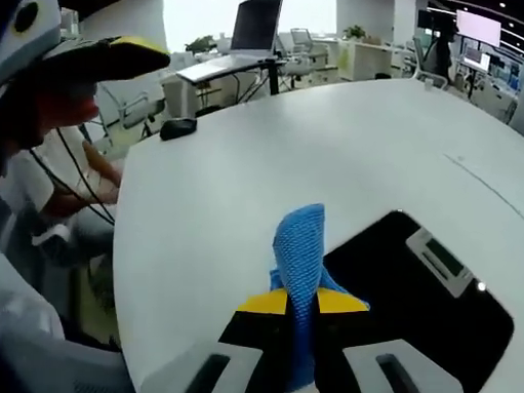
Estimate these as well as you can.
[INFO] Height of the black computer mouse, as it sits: 3.2 cm.
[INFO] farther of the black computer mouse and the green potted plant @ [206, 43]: The green potted plant.
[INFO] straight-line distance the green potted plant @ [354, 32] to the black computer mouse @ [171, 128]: 419.5 cm.
